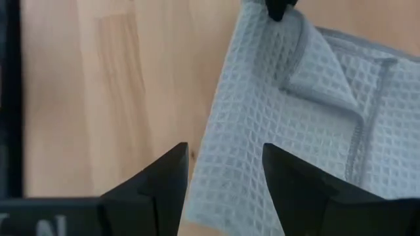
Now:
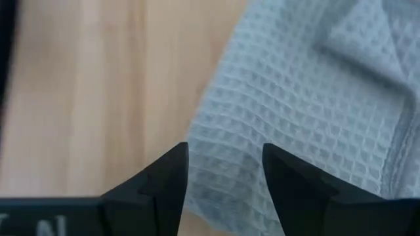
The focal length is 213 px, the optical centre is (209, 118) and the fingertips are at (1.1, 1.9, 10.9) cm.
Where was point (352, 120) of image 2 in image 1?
[319, 139]
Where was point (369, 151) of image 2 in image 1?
[334, 160]
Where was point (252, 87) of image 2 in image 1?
[244, 117]
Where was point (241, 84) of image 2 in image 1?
[235, 115]
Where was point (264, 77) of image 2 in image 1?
[252, 108]
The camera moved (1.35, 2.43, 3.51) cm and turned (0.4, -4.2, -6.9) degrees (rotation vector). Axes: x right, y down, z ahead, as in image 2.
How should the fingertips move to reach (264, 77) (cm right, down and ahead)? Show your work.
Match in image 1: (252, 108)
Lens distortion: small
With the camera's turn undone = (252, 108) rotated by (-0.4, 4.2, 6.9) degrees = (269, 116)
Disparity in y = 116 - 77 = 39 px
Pixels from centre = 116 - 118 = -2 px
Depth = (focal length · move down - pixels from centre · move ahead) / disparity = (213 · 2.43 - (-2) · 3.51) / 39 = (517.59 - (-7.02)) / 39 = 524.61 / 39 = 13.5 cm
Right of the camera = (x - centre x) · depth / focal length = (264 - 209) · 13.5 / 213 = 3.5 cm
Down from the camera = (y - centre y) · depth / focal length = (77 - 118) · 13.5 / 213 = -2.6 cm
Offset = (right, down, depth) - fingertips = (3.5, -2.6, 13.5) - (1.1, 1.9, 10.9) = (2.4, -4.5, 2.6) cm
Between the fingers? no
